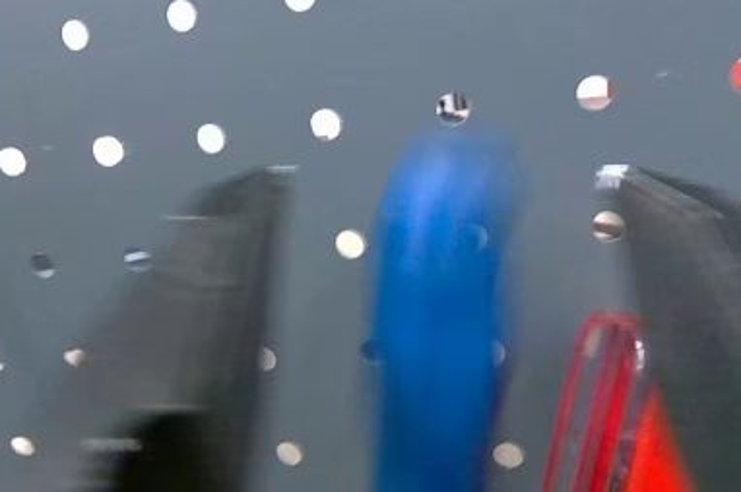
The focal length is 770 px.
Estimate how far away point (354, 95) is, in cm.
15.2
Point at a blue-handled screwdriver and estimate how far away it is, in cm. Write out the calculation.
Location: (439, 363)
Edges: (372, 363), (504, 369)
Apparent size = √((504 - 372)² + (369 - 363)²) = 132 px
Real size ≈ 1.7 cm
Distance = focal length · real size / apparent size = 770 · 1.7 / 132 = 9.9 cm
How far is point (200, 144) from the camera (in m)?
0.165
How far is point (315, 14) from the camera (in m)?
0.150
